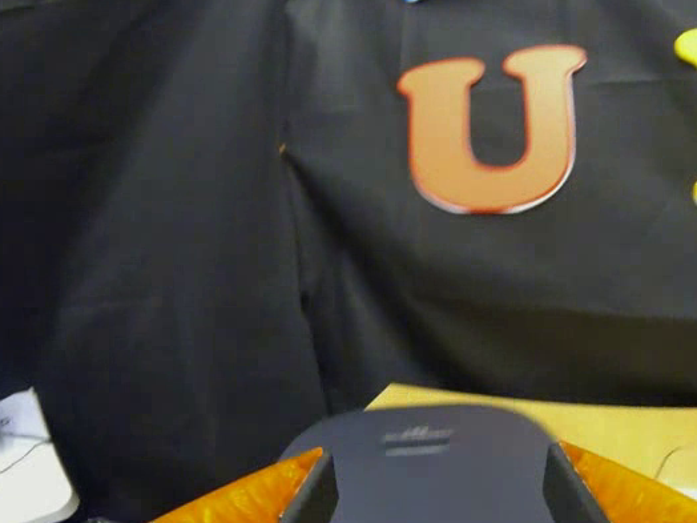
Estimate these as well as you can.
Which one is more in the foreground, the spot at (463, 269) or the spot at (309, 240)?
spot at (463, 269)
If I'm looking through this camera, how far away is the spot at (322, 391) (cm)? Roughly is fine.
91
For the spot at (382, 182) and the spot at (335, 349), whose distance to the camera is larger?
spot at (335, 349)
How far away from the viewer does the spot at (265, 52) sit (cm)? Roughly is fine.
83
Please tell me the depth of the spot at (607, 312) as seen from the camera. (in cm) Roughly is fine.
47
